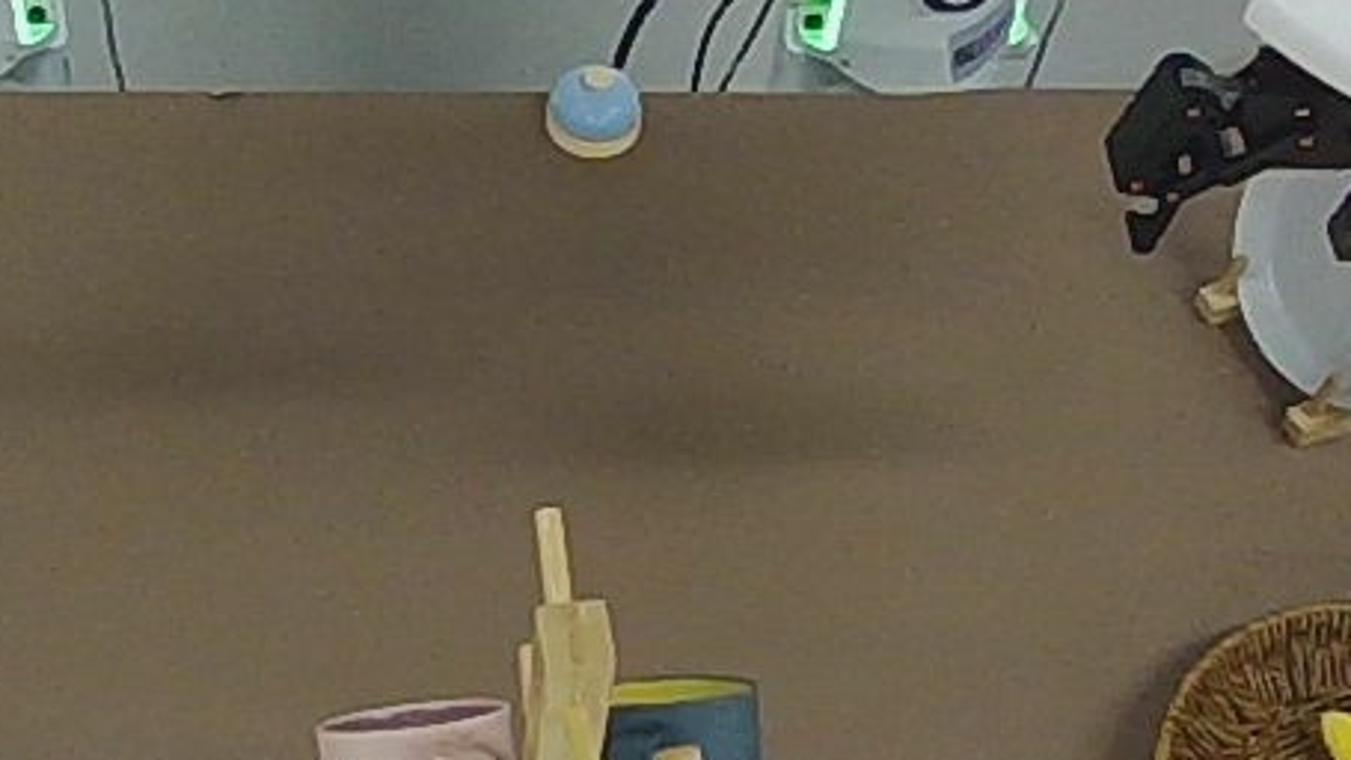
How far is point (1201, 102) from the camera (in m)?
0.729
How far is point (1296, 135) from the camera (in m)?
0.738
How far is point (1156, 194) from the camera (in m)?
0.781
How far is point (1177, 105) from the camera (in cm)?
73.3
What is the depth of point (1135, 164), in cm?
76.4
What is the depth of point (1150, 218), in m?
0.800
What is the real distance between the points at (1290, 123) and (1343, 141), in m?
0.029
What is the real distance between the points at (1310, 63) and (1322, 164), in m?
0.141
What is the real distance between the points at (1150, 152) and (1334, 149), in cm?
7.6
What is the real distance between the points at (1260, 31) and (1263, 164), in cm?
12.1
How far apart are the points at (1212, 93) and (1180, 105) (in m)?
0.015
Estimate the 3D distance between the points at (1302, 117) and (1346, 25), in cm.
11.6
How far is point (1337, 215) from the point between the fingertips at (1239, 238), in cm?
4.4
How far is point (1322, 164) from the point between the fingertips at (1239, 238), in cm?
6.7
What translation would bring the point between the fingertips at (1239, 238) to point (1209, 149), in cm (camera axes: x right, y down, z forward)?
-3.8, -3.2, -5.8
